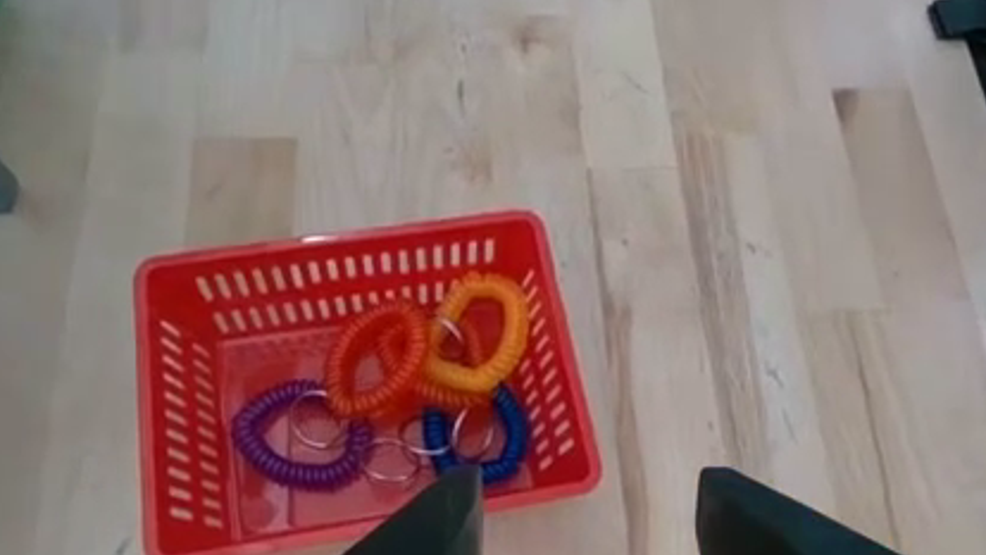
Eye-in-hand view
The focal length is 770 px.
Q1. Measure the width of the orange coil near x=398, y=315 from the image. [mm]
A1. 46 mm

Q2. What's the z-distance of the orange coil near x=398, y=315 from the camera? [mm]
A2. 322 mm

